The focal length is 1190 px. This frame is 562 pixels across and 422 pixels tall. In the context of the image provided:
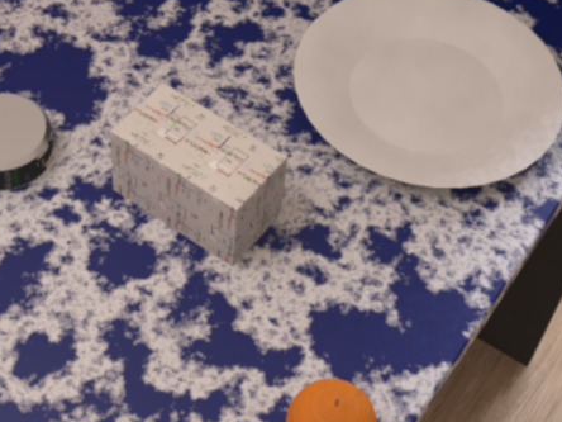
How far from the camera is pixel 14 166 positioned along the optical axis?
97.2 centimetres

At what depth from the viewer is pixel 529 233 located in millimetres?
1012

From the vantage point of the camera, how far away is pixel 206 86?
1083 millimetres

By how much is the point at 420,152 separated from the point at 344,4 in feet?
0.575

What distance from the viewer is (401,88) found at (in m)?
1.095

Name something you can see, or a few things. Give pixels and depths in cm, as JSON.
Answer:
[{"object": "can", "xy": [0, 141], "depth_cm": 98.3}, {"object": "plate", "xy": [429, 86], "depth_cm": 109.8}, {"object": "box", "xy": [198, 172], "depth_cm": 92.4}]

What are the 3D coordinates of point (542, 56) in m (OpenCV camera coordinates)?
(0.243, -0.144, 1.108)

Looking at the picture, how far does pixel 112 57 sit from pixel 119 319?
11.08 inches

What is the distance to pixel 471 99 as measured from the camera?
3.585 feet

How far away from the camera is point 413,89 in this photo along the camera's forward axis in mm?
1095

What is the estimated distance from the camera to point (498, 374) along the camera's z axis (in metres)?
1.779

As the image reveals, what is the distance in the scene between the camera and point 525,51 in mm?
1116

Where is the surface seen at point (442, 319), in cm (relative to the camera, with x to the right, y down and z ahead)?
(12.9, 8.7, 95.4)

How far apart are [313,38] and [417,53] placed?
101mm
